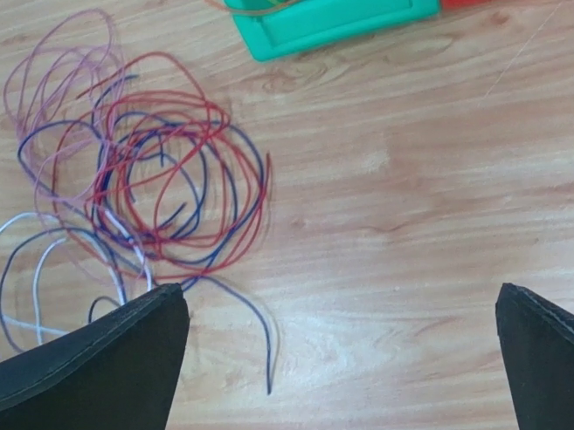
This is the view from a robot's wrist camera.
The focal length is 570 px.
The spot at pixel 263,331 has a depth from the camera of 38.8 cm.
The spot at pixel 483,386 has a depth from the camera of 33.3 cm.
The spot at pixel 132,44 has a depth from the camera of 43.7 cm.
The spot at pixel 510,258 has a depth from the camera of 33.1 cm.
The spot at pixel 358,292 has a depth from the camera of 36.5 cm.
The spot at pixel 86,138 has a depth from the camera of 44.7 cm.
